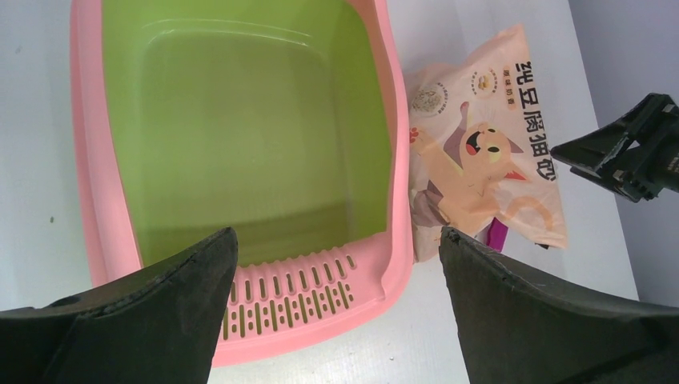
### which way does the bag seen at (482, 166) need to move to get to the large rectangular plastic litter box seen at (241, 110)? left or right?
left

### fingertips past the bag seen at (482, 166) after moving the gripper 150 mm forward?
No.

